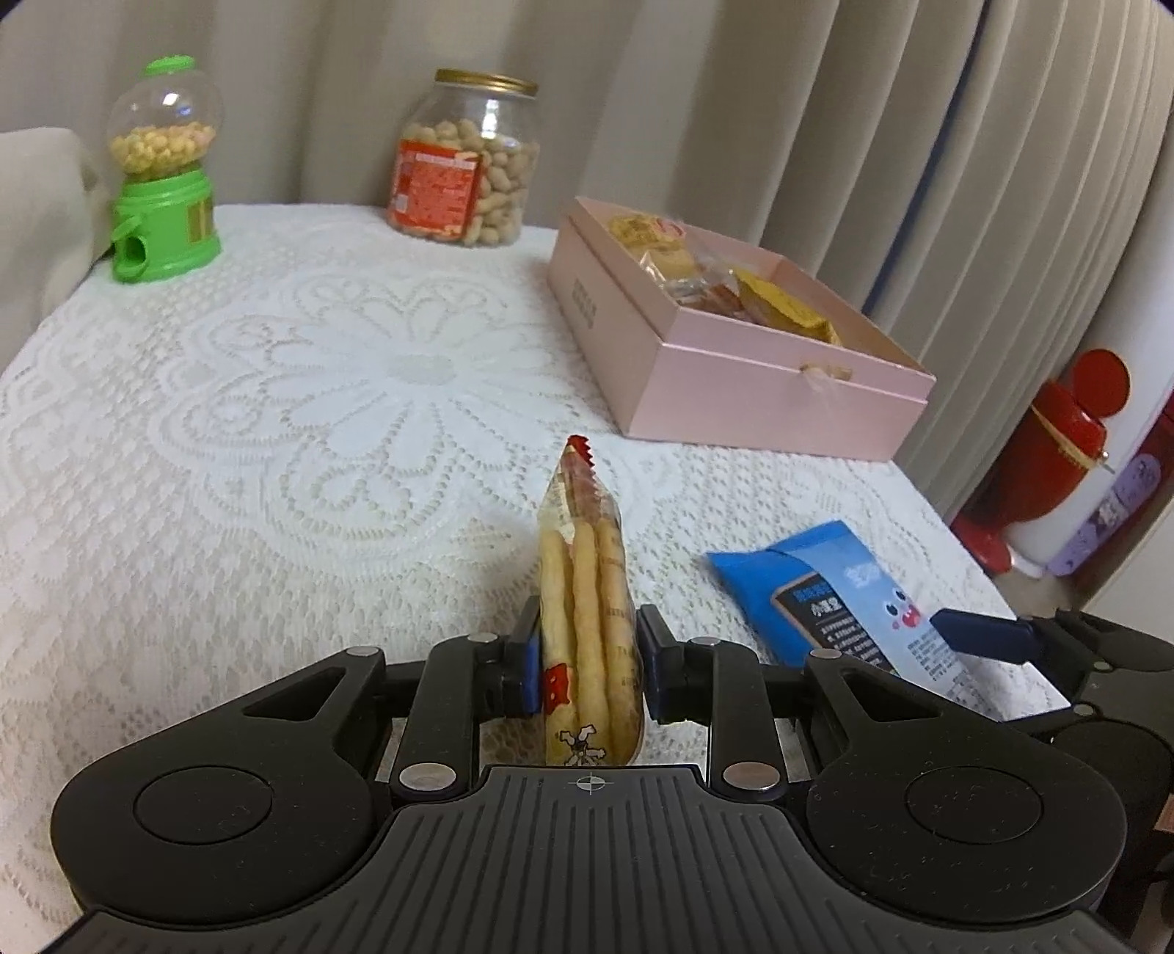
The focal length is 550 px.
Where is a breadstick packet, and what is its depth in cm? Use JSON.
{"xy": [593, 704], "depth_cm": 11.1}
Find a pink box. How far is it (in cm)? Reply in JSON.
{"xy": [687, 376], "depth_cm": 24.1}
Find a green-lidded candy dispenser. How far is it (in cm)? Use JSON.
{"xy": [173, 207], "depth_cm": 23.8}
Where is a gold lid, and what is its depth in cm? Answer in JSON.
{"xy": [486, 81], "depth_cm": 33.5}
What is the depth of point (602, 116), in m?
0.441
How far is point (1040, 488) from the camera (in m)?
1.090
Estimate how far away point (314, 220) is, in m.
0.374
